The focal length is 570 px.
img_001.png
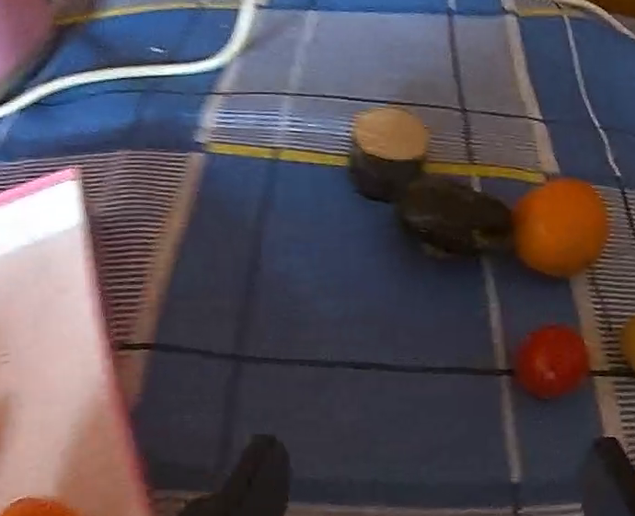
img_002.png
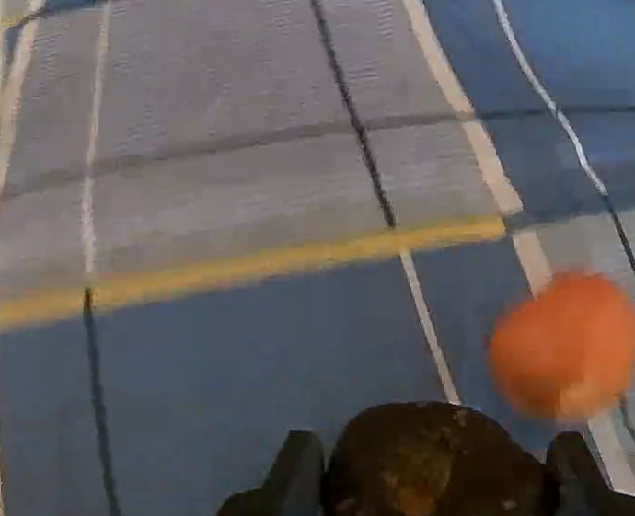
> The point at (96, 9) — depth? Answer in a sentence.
In this image, the depth of the point at (96, 9) is roughly 22.7 centimetres.
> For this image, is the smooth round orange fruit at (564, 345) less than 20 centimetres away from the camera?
Yes.
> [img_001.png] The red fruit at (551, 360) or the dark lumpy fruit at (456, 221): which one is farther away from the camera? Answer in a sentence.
Given the red fruit at (551, 360) and the dark lumpy fruit at (456, 221), the farther one from the lens is the dark lumpy fruit.
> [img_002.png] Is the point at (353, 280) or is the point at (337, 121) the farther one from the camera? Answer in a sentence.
Given the point at (353, 280) and the point at (337, 121), the farther one from the lens is the point at (337, 121).
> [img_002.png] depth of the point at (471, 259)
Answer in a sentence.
Relative to the camera, the point at (471, 259) sits at a depth of 16.8 centimetres.
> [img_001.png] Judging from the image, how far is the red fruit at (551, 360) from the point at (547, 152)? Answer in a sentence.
As the crow flies, the red fruit at (551, 360) to the point at (547, 152) is 13.7 centimetres.
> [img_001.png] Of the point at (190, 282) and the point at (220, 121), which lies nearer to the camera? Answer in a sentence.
Between the point at (220, 121) and the point at (190, 282), the nearer to the camera turns out to be the point at (190, 282).
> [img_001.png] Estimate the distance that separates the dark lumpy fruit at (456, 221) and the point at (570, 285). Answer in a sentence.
The direct distance between the dark lumpy fruit at (456, 221) and the point at (570, 285) works out to 6.1 centimetres.
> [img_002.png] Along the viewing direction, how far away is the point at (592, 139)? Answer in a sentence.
Along the camera's viewing axis, the point at (592, 139) is 19.5 centimetres out.
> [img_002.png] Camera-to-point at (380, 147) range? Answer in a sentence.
The distance from the camera to the point at (380, 147) is 18.9 centimetres.
